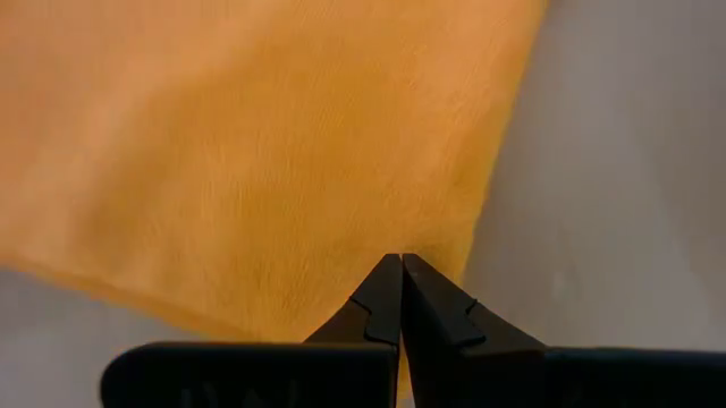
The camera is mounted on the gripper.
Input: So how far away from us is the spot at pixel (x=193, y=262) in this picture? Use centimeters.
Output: 12.2 cm
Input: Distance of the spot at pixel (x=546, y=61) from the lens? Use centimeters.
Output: 12.8 cm
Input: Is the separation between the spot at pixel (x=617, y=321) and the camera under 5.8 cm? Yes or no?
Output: no
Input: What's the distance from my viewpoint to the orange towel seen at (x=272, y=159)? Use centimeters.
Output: 12.5 cm
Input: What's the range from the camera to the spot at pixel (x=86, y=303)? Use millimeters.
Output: 124 mm
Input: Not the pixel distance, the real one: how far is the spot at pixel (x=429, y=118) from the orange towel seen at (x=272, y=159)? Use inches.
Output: 2.2 in
